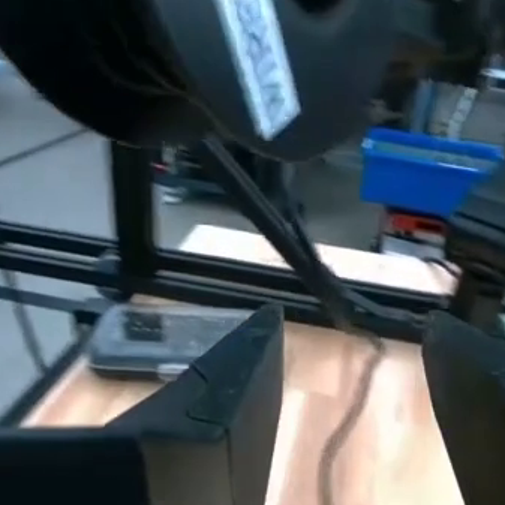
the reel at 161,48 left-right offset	left 0.03 meters
